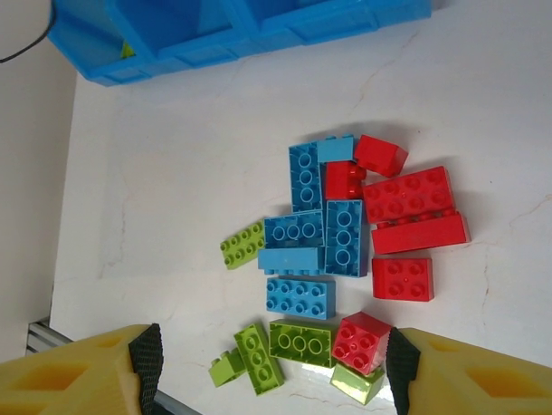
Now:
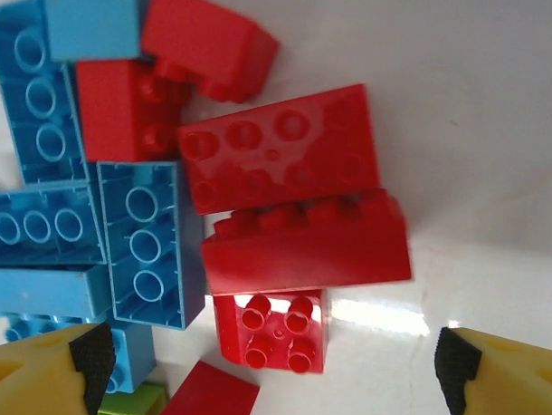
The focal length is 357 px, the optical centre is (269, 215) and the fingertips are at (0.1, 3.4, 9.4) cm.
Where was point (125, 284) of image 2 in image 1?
[331, 257]
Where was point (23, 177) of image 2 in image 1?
[292, 209]
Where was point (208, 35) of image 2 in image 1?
[379, 151]
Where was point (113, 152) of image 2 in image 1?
[337, 195]
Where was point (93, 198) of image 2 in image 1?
[323, 217]
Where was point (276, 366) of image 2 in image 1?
[404, 297]
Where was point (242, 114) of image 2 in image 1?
[391, 180]
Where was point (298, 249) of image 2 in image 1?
[414, 230]
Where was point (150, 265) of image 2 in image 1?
[345, 246]
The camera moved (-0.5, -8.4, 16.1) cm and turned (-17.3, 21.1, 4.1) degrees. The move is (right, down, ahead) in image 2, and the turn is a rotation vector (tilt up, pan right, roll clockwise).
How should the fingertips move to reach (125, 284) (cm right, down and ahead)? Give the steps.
Same point in image 1: (331, 257)
Lens distortion: small
With the camera's turn undone = (331, 257) rotated by (17.3, -21.1, -4.1) degrees = (196, 147)
Disparity in y = 147 - 284 = -137 px
Pixels from centre = 147 - 215 = -68 px
Depth = (focal length · move down - pixels from centre · move ahead) / disparity = (357 · (-8.4) - (-68) · 16.1) / (-137) = (-2998.8 - (-1094.8)) / (-137) = -1904 / (-137) = 13.9 cm
Right of the camera = (x - centre x) · depth / focal length = (125 - 269) · 13.9 / 357 = -5.6 cm
Down from the camera = (y - centre y) · depth / focal length = (284 - 215) · 13.9 / 357 = 2.7 cm
From the fingertips = (right, down, depth) - fingertips = (-5.6, 2.7, 13.9) - (0.1, 3.4, 9.4) = (-5.7, -0.7, 4.5) cm
Between the fingers? no
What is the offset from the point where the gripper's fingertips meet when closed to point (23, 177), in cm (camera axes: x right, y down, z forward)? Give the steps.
Same point in image 1: (292, 209)
Lens distortion: small
With the camera's turn undone = (292, 209) rotated by (17.3, -21.1, -4.1) degrees = (149, 96)
Disparity in x = 149 - 23 = 126 px
Pixels from centre = 149 - 269 = -120 px
Depth = (focal length · move right - pixels from centre · move ahead) / disparity = (357 · (-0.5) - (-120) · 16.1) / 126 = (-178.5 - (-1932)) / 126 = 1753.5 / 126 = 13.9 cm
Right of the camera = (x - centre x) · depth / focal length = (23 - 269) · 13.9 / 357 = -9.6 cm
Down from the camera = (y - centre y) · depth / focal length = (177 - 215) · 13.9 / 357 = -1.5 cm
From the fingertips = (right, down, depth) - fingertips = (-9.6, -1.5, 13.9) - (0.1, 3.4, 9.4) = (-9.7, -4.9, 4.5) cm
Between the fingers? no
